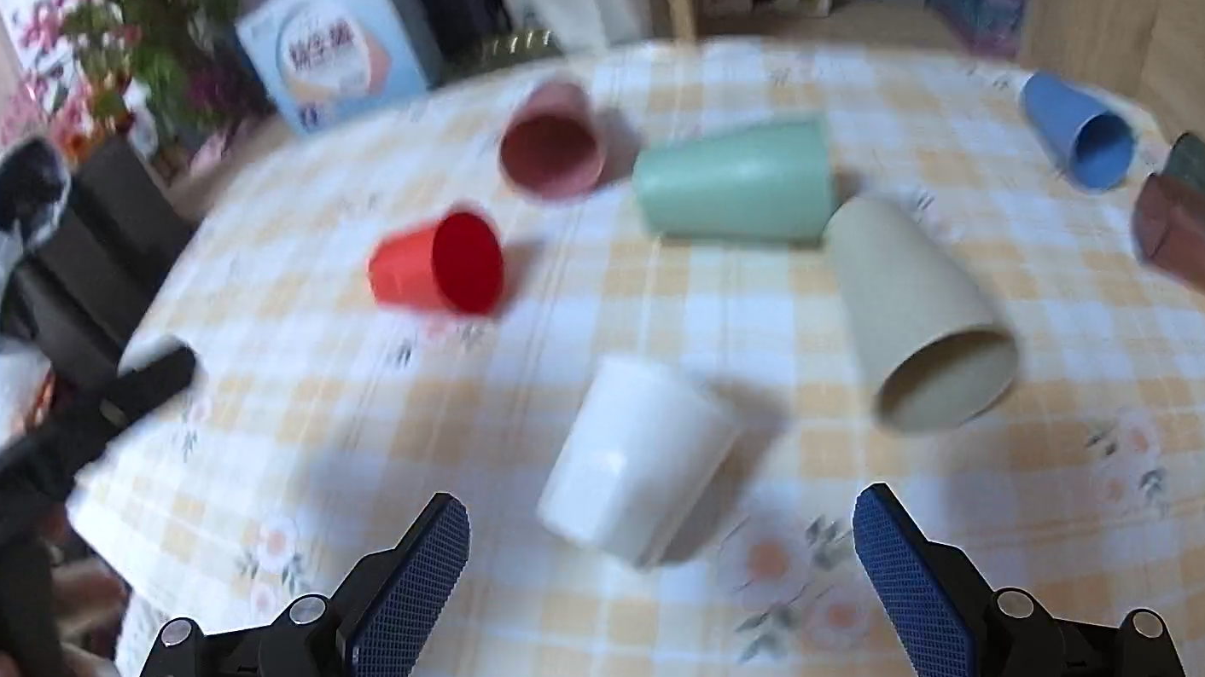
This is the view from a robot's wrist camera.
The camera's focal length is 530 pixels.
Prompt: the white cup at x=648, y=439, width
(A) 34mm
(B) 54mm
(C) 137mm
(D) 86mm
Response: (B) 54mm

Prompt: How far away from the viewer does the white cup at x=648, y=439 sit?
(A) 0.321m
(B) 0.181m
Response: (B) 0.181m

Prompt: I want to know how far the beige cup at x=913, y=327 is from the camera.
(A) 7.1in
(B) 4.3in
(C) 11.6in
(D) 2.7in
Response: (A) 7.1in

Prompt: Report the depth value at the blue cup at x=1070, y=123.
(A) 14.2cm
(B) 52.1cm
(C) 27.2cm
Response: (C) 27.2cm

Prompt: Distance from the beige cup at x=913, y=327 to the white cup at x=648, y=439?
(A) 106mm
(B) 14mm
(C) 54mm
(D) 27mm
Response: (A) 106mm

